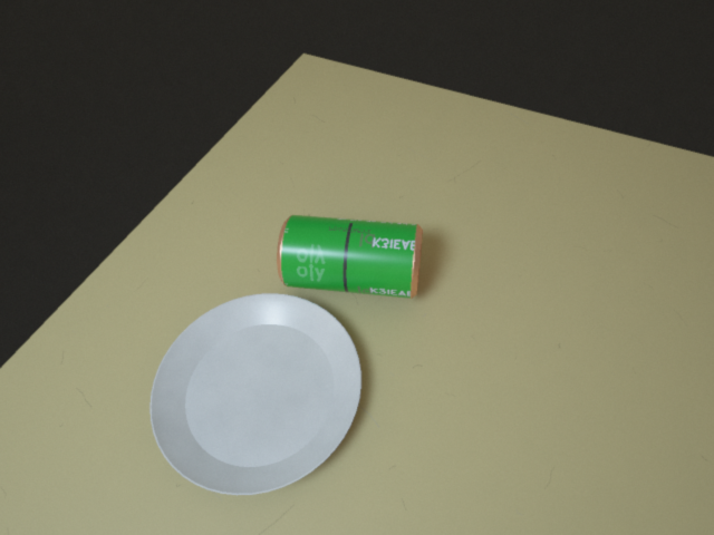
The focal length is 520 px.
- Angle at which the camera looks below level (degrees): 54°
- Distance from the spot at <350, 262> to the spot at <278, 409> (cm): 13cm
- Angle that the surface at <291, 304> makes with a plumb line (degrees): 54°
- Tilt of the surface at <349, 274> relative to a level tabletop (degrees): 66°
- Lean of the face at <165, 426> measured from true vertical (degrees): 55°
